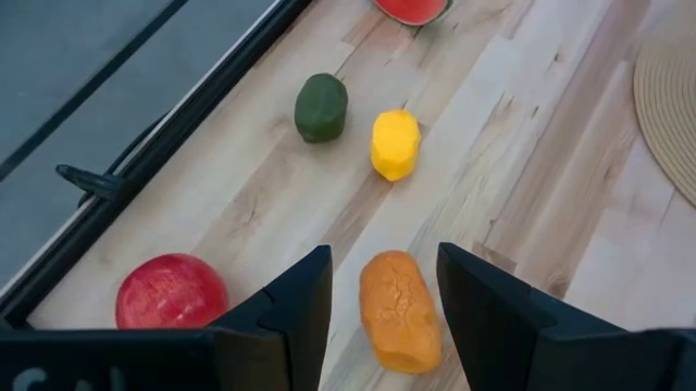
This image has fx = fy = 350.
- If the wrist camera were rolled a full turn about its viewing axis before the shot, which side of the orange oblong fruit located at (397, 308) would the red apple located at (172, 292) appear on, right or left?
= left
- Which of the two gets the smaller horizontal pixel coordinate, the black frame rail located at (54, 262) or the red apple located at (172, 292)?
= the black frame rail
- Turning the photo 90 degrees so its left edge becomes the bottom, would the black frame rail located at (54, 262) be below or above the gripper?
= below
